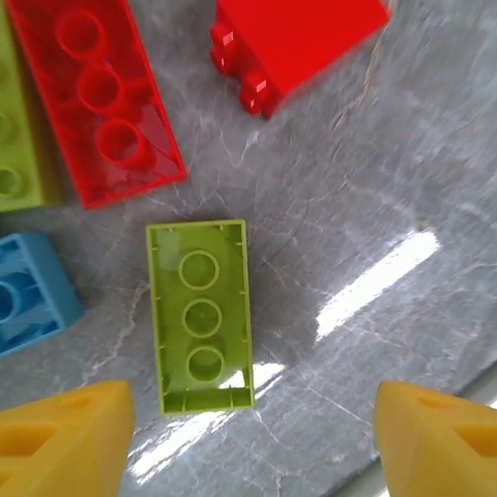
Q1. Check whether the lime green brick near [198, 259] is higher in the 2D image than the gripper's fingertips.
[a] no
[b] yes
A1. b

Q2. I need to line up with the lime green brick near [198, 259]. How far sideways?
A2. 1.8 cm to the left

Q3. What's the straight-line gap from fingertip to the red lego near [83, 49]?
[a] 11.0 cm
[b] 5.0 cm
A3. a

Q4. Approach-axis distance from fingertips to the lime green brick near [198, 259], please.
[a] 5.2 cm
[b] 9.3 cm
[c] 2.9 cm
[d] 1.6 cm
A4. a

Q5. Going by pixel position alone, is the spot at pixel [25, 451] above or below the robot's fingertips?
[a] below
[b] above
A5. a

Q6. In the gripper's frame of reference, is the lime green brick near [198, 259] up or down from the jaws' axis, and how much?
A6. 1.0 cm up

